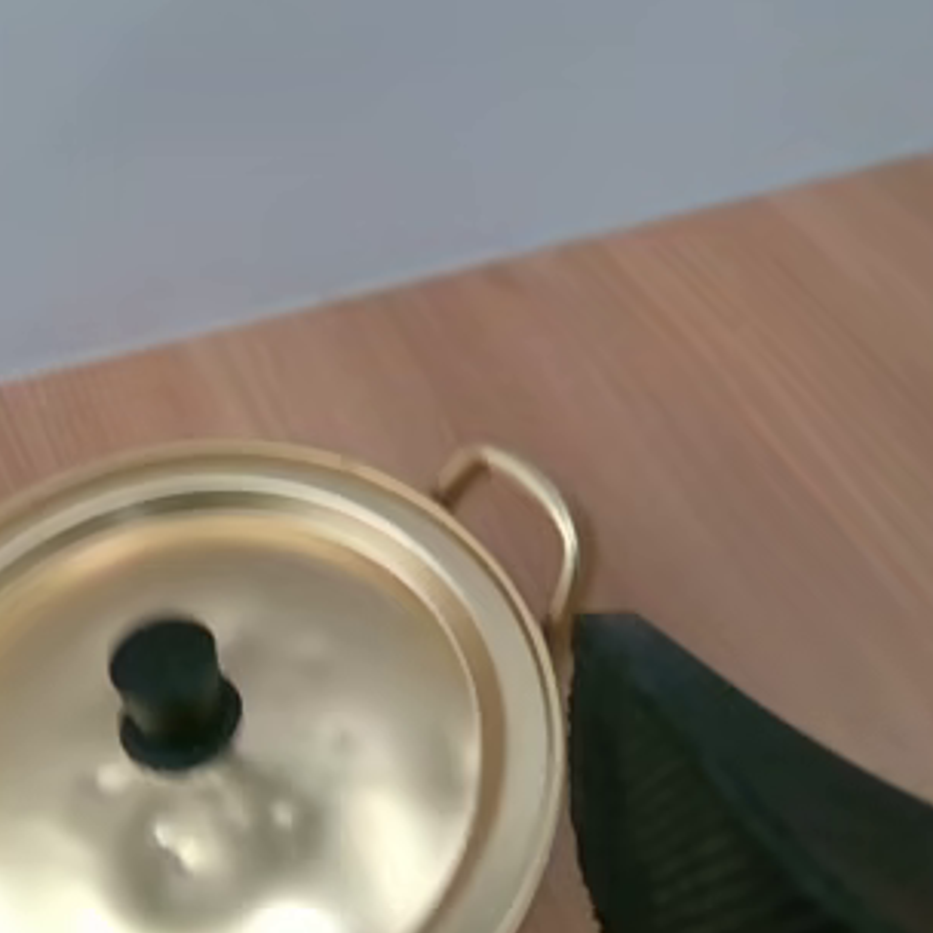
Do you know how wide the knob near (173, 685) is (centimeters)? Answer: 2.4
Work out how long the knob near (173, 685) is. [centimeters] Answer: 3.4
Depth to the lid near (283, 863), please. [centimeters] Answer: 24.5
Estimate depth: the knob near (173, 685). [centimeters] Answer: 24.8
